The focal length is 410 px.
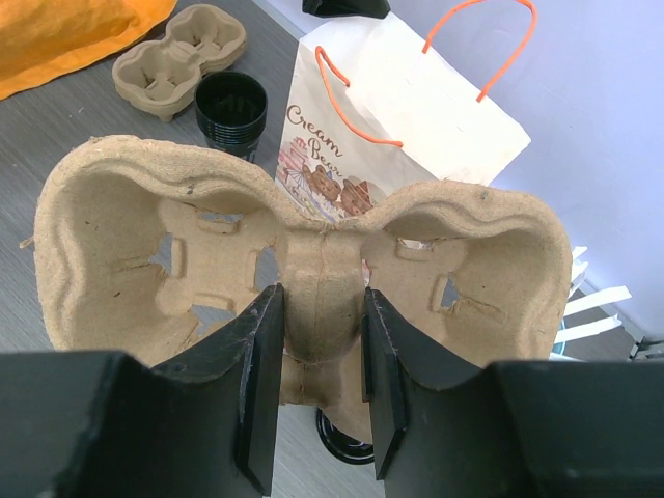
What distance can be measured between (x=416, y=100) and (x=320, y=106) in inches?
3.69

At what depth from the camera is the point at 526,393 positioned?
3.3 centimetres

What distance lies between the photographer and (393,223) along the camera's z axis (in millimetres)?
167

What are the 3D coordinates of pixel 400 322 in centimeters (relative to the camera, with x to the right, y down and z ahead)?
(1.8, 1.9, 10.6)

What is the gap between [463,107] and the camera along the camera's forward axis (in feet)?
1.330

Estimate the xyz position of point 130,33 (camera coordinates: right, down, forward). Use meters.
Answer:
(-0.330, -0.348, 0.652)

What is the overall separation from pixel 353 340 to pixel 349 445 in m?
0.335

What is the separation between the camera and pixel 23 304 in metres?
0.484

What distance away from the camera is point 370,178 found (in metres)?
0.409

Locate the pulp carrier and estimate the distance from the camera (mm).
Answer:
(134, 228), 174 mm

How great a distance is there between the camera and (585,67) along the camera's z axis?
487 millimetres

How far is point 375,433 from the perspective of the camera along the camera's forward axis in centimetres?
10.0

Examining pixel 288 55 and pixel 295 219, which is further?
pixel 288 55

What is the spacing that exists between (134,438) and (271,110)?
2.223 ft

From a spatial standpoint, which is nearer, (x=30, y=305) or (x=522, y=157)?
(x=30, y=305)

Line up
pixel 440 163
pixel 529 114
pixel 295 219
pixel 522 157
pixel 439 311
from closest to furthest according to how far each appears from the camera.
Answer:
pixel 295 219, pixel 439 311, pixel 440 163, pixel 529 114, pixel 522 157

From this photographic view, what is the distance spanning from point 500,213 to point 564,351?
58.2 cm

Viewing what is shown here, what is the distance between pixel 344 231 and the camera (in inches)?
5.57
